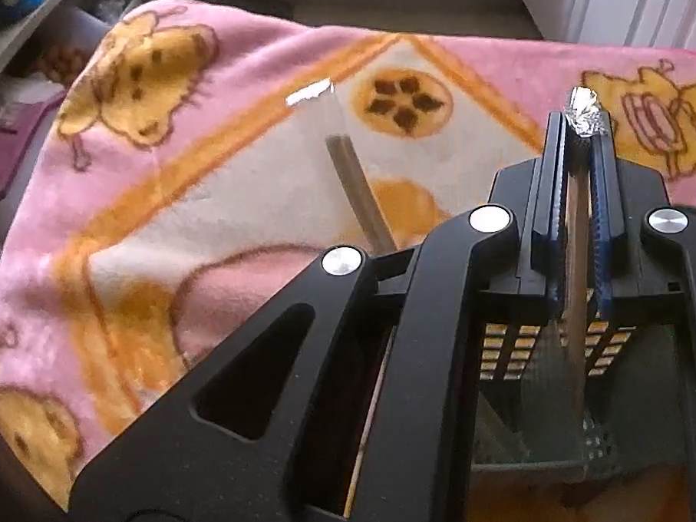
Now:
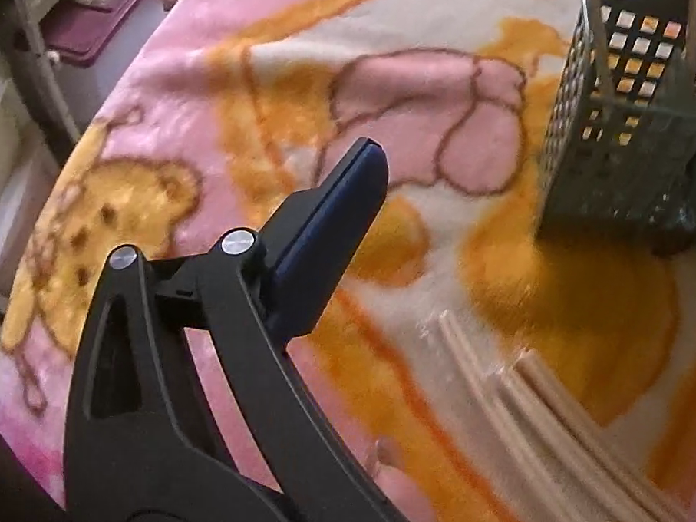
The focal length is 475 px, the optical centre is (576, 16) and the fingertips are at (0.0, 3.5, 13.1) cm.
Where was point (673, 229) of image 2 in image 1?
[584, 482]
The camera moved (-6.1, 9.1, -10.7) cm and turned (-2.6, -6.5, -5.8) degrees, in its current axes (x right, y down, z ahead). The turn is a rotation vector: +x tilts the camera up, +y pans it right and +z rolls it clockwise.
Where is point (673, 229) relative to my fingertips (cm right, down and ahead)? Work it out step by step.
In image 1: (584, 482)
Lens distortion: too large to triangulate
Depth ≈ 26.4 cm
Right of the camera ≈ 5.9 cm
Down from the camera ≈ 13.0 cm
From the fingertips = (right, down, depth) - fingertips = (5.9, 13.0, 26.4) - (0.0, 3.5, 13.1) = (5.9, 9.5, 13.3) cm
Between the fingers? no
